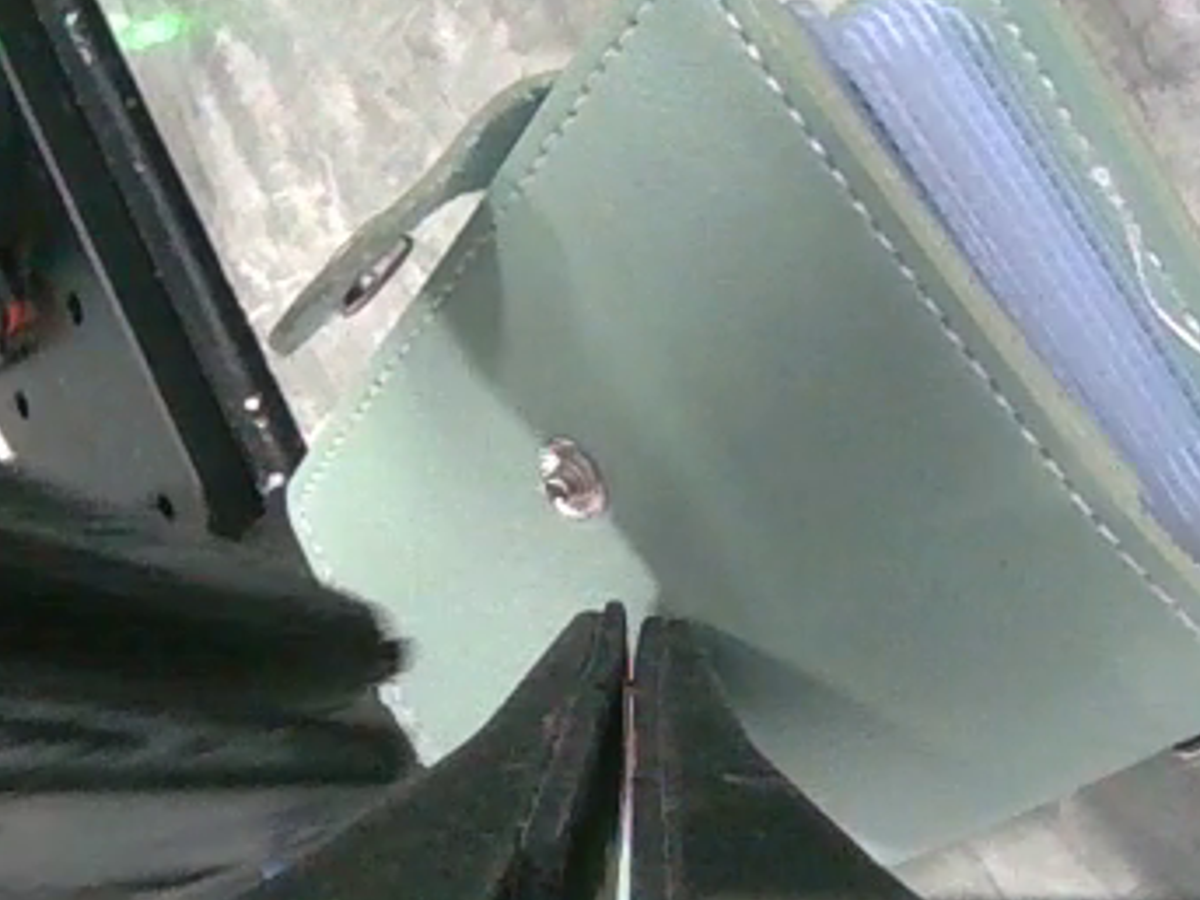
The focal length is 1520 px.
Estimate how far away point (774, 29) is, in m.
0.120
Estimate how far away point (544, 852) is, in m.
0.088
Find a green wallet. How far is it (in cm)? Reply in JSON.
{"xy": [718, 418], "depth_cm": 13.8}
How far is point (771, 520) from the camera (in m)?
0.139
